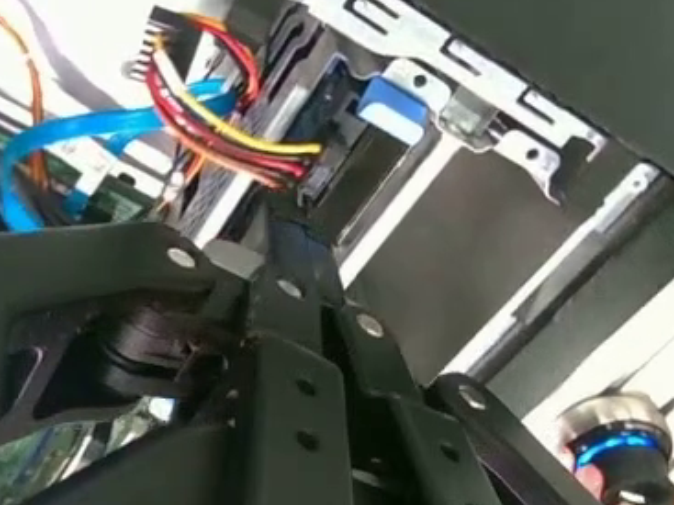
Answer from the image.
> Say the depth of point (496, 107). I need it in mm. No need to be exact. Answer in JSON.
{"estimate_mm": 192}
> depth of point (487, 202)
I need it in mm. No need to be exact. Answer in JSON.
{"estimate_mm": 278}
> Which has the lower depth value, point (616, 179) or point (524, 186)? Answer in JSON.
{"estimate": "point (616, 179)"}
